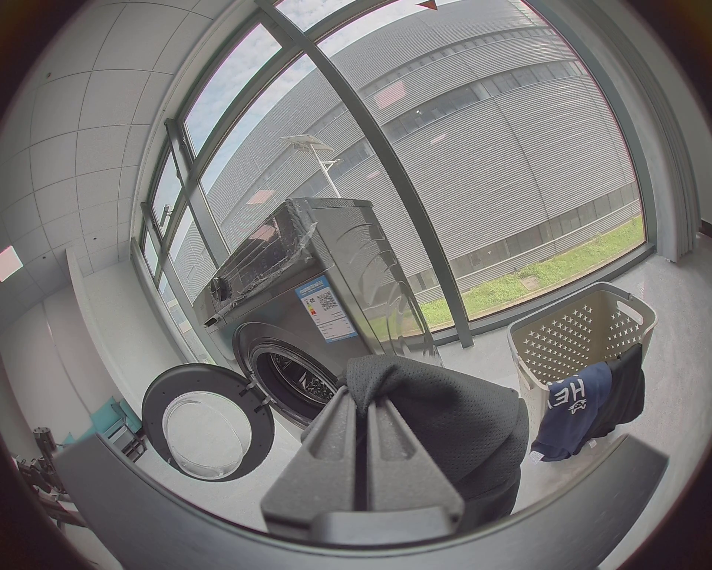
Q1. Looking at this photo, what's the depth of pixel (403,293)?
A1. 54.1 centimeters

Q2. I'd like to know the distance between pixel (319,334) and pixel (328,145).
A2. 102.2 centimeters

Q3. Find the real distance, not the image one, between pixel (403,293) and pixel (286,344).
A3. 33.7 centimeters

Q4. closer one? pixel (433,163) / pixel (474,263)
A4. pixel (433,163)

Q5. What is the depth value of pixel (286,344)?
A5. 39.5 centimeters

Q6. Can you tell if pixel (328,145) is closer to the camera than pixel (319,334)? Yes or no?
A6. no

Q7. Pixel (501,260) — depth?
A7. 82.7 centimeters

